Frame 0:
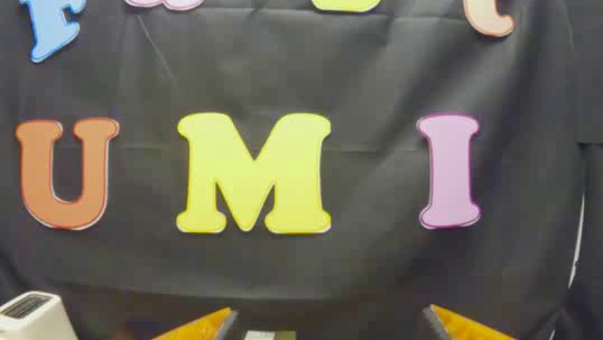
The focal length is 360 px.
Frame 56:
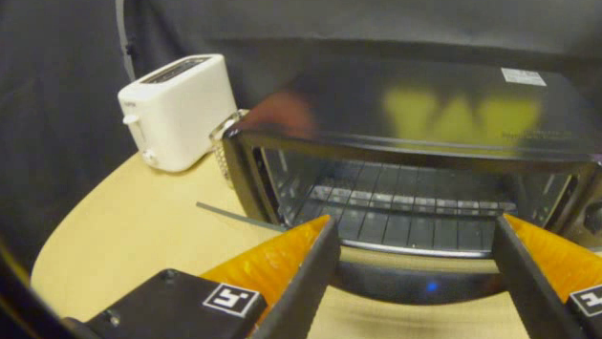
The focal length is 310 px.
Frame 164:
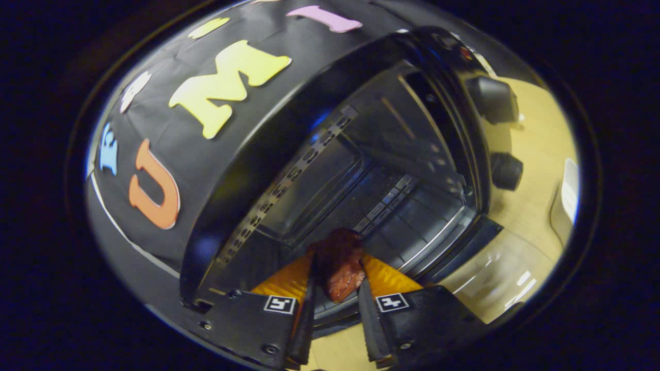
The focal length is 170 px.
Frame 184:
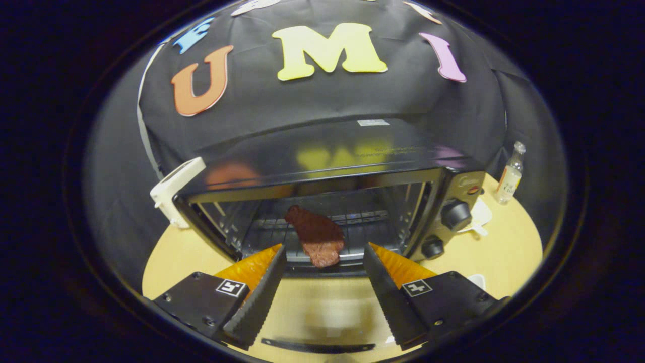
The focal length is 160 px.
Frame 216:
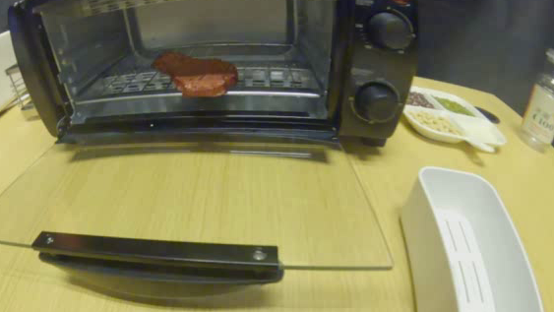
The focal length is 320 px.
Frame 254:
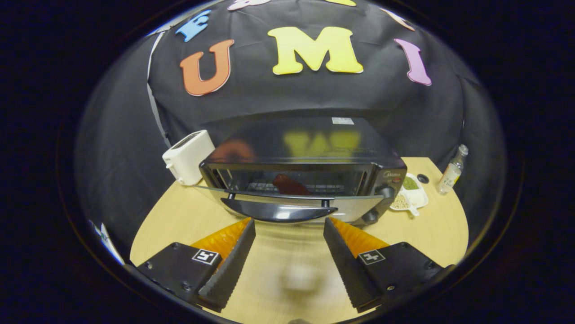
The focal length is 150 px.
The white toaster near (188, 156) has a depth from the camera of 44.4 cm.
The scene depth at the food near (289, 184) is 32.6 cm.
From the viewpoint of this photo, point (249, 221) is 13.7 cm away.
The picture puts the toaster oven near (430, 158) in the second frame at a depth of 19.2 cm.
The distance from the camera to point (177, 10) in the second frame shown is 63.4 cm.
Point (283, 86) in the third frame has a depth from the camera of 38.3 cm.
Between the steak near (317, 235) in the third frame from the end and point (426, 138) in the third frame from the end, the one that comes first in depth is point (426, 138) in the third frame from the end.
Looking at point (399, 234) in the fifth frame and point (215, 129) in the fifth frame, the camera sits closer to point (399, 234) in the fifth frame.
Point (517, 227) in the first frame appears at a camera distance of 80.3 cm.
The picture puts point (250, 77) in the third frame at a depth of 34.4 cm.
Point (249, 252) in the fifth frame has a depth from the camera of 14.4 cm.
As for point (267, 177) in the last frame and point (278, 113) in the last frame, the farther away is point (278, 113) in the last frame.
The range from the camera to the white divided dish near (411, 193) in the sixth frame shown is 29.7 cm.
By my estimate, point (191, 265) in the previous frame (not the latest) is 13.8 cm from the camera.
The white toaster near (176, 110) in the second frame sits 48.9 cm from the camera.
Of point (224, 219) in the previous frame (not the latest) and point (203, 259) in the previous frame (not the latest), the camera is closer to point (203, 259) in the previous frame (not the latest).
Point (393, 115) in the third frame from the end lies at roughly 46.7 cm from the camera.
